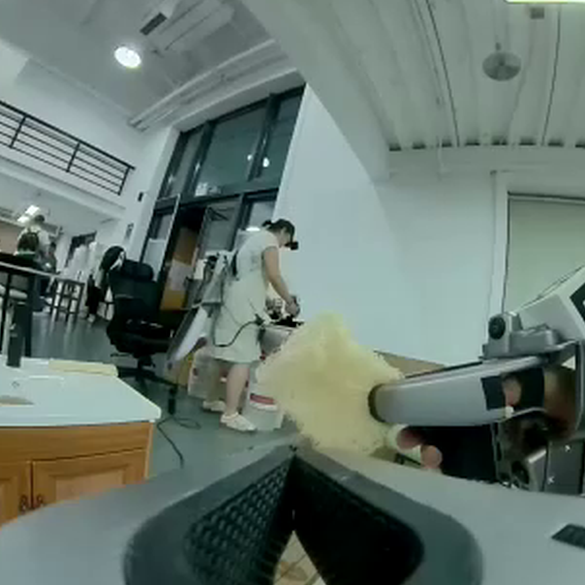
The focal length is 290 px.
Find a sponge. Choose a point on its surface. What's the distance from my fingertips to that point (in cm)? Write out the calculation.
Where the fingertips would meet: pixel (313, 441), depth ≈ 11.0 cm
Sponge: pixel (324, 374), depth ≈ 17.8 cm
Ahead = object depth - fingertip depth = 17.8 - 11.0 = 6.8 cm
Right of the fingertips ≈ 1.1 cm
Down from the fingertips ≈ -1.1 cm
Total distance = √(ahead² + right² + down²) = √(6.8² + 1.1² + (-1.1)²) = 7.0 cm
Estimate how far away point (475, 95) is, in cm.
164.1
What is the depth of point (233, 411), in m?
1.980
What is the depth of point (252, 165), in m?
4.129
